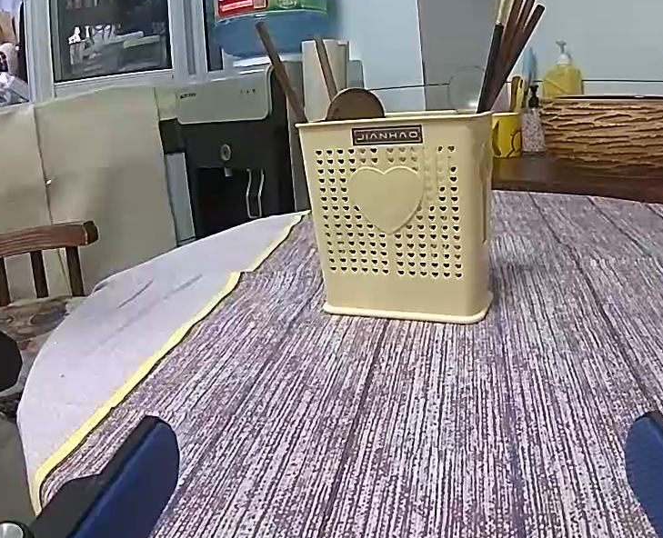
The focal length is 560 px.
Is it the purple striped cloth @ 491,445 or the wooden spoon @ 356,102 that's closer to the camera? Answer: purple striped cloth
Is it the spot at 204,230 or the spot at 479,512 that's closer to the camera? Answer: spot at 479,512
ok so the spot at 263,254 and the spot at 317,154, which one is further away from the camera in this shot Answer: spot at 263,254
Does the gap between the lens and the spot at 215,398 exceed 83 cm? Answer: no
